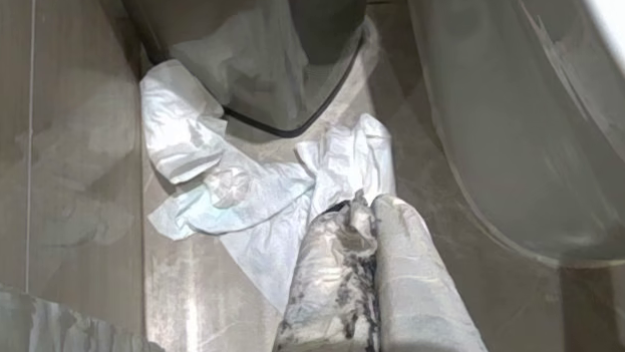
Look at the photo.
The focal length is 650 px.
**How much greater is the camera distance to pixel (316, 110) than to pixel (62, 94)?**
About 226 mm

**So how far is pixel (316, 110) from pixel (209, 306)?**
About 247 mm

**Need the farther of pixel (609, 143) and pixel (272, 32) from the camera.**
Pixel (272, 32)

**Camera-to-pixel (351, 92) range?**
About 776 mm

